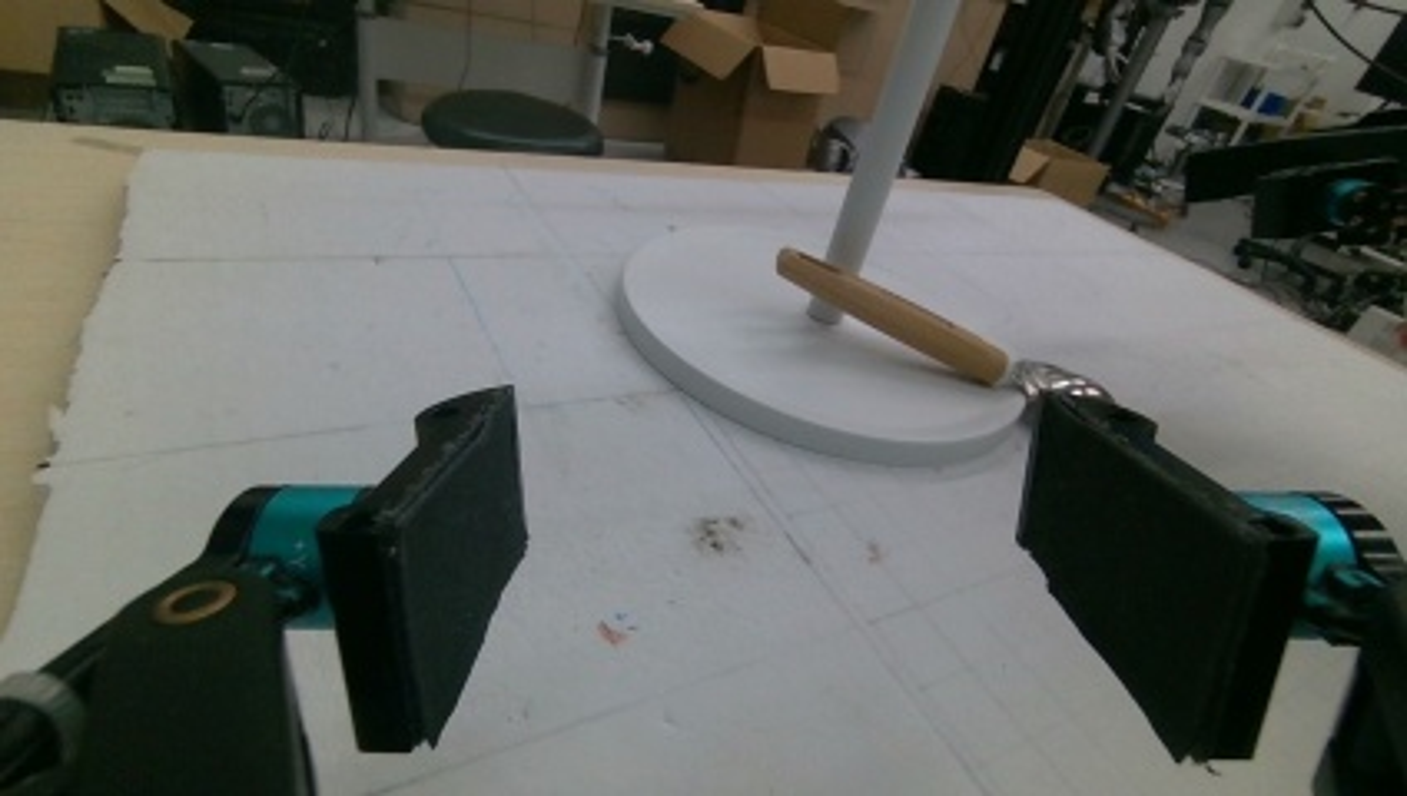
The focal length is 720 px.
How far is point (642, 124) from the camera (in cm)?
277.3
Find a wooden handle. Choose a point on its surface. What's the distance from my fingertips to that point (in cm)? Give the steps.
Where the fingertips would meet: pixel (765, 445), depth ≈ 11.4 cm
Wooden handle: pixel (841, 290), depth ≈ 32.8 cm
Ahead = object depth - fingertip depth = 32.8 - 11.4 = 21.4 cm
Right of the fingertips ≈ 5.3 cm
Down from the fingertips ≈ -5.6 cm
Straight-line distance = √(ahead² + right² + down²) = √(21.4² + 5.3² + (-5.6)²) = 22.7 cm
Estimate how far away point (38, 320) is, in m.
0.259
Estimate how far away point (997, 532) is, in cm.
27.2
